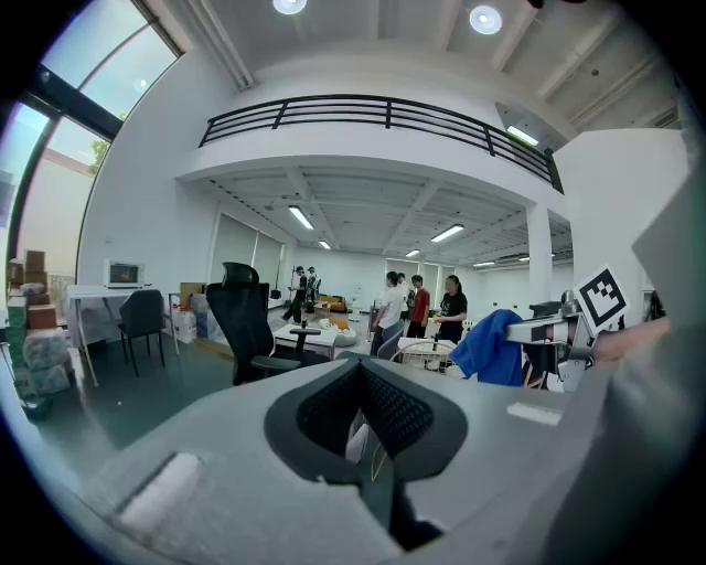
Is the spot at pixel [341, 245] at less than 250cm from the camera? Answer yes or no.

No

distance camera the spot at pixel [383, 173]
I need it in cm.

Approximately 205.0cm

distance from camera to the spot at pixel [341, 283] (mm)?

Approximately 5036mm

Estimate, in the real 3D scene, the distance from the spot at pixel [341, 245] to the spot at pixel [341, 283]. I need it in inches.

Approximately 44.6in

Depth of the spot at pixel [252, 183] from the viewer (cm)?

Approximately 246.5cm

